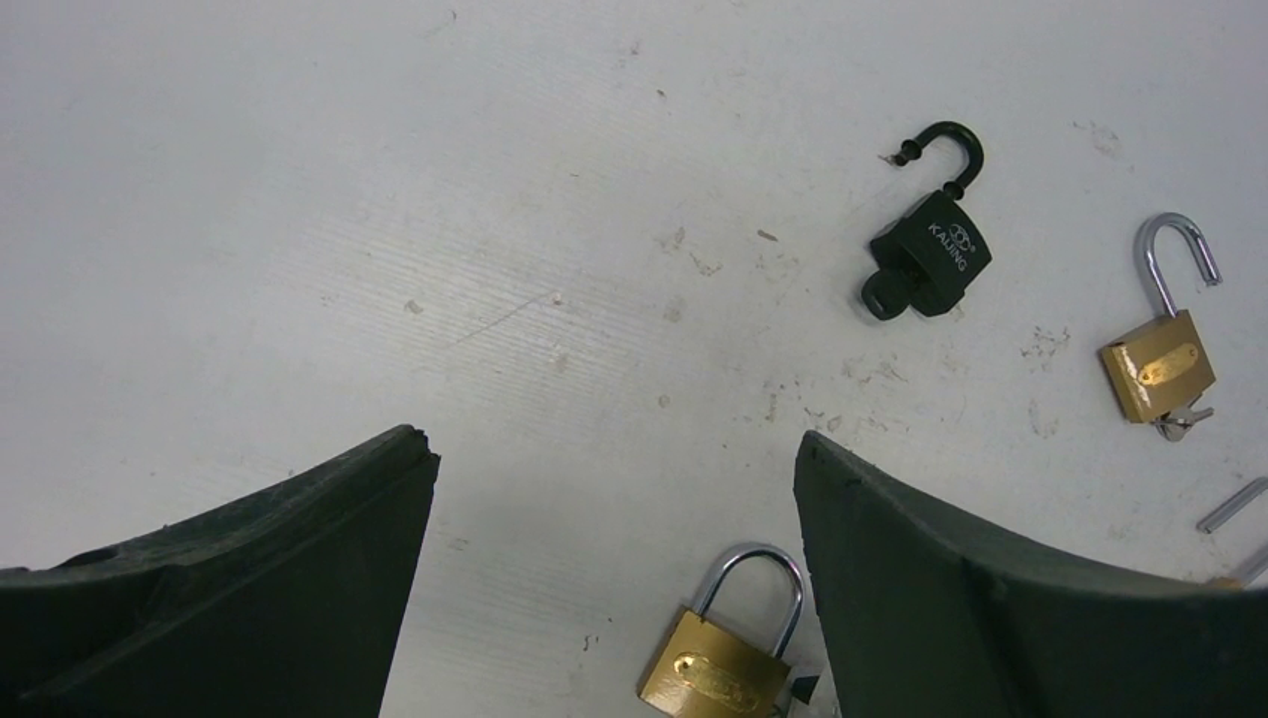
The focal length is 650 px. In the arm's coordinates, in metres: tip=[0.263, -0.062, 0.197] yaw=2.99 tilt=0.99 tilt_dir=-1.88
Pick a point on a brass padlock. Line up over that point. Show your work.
Brass padlock: pixel (1155, 359)
Where the gripper would land: (542, 429)
Error right in the picture ≈ 0.374 m
Error up in the picture ≈ 0.043 m
Picture right, in the arm's axes = (cos(yaw), sin(yaw)) = (cos(2.99), sin(2.99)) = (-0.989, 0.151)
Picture up, in the arm's axes = (-sin(yaw), cos(yaw)) = (-0.151, -0.989)
Move = error right × picture right + error up × picture up = 0.374 × (-0.989, 0.151) + 0.043 × (-0.151, -0.989) = (-0.376, 0.014) m
New position = tip + move = (0.263, -0.062) + (-0.376, 0.014) = (-0.113, -0.048) m
Length of the move = √((-0.376)² + 0.014²) = 0.376 m
Lined up already (within 0.02 m)? 0.376 ≥ 0.02, so no
